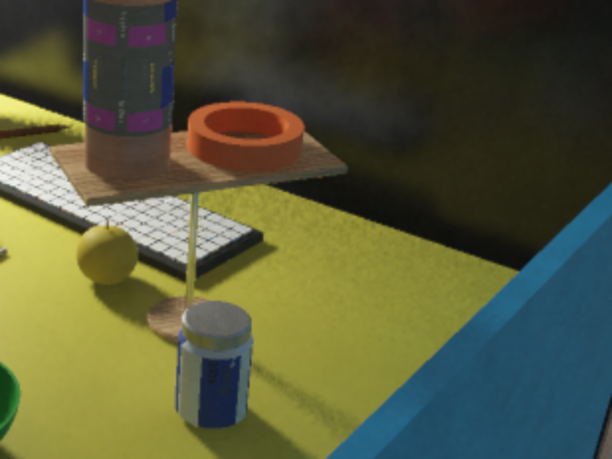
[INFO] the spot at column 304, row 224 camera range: 125.0 centimeters
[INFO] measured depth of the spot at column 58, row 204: 119.9 centimeters
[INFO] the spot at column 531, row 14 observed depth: 113.0 centimeters
